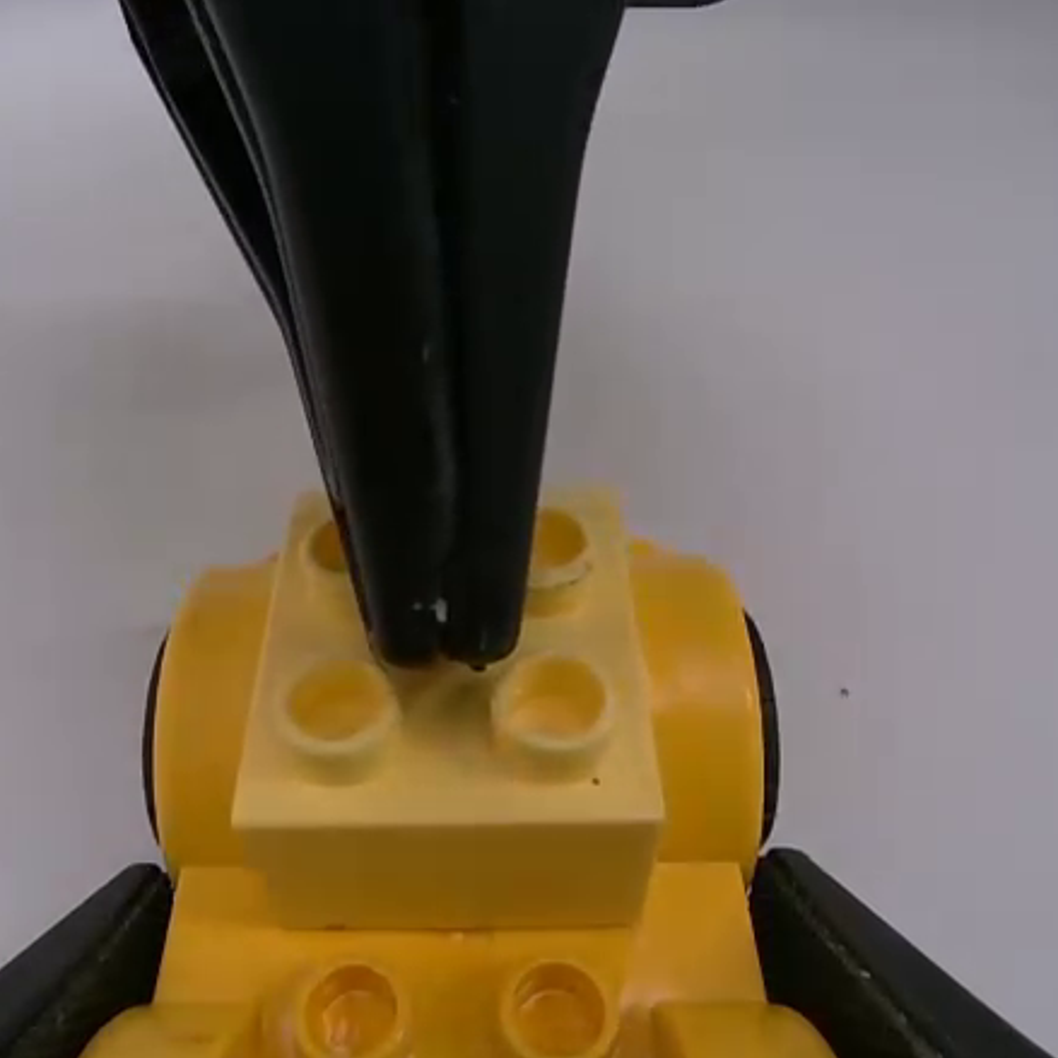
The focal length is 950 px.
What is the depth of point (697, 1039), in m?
0.068
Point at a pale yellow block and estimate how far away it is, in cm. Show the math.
Position in the image: (449, 830)
Opposite edges: (250, 714), (650, 708)
Size in the image = sqrt((650 - 250)^2 + (714 - 708)^2) = 400 px
Actual size: about 3.3 cm
Distance = focal length * actual size / size in the image = 950 * 3.3 / 400 = 7.8 cm
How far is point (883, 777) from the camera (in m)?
0.112
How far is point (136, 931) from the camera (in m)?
0.078
